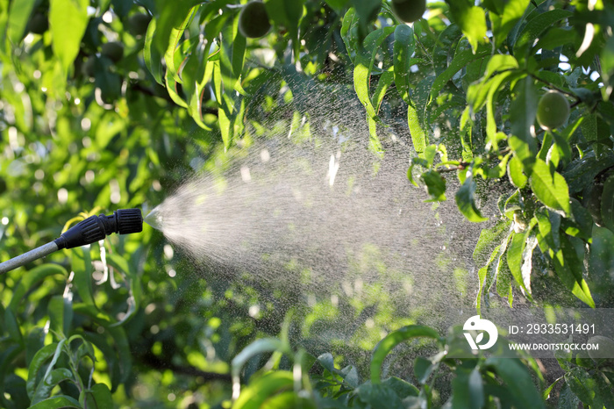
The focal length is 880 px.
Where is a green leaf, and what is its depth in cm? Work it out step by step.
Location: (524, 124)
Edges: (524, 78), (525, 174)
Size in pixels = √((525 - 524)² + (174 - 78)²) = 96 px
True size ≈ 8.4 cm
Depth = focal length × true size / size in pixels = 880 × 8.4 / 96 = 77.0 cm
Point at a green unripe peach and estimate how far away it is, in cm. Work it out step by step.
Location: (553, 111)
Edges: (548, 129), (557, 91)
Size in pixels = √((557 - 548)² + (129 - 91)²) = 39 px
True size ≈ 3.7 cm
Depth = focal length × true size / size in pixels = 880 × 3.7 / 39 = 83.5 cm
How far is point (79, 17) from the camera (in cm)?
71.8
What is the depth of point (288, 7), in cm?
76.5
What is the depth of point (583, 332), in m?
1.061
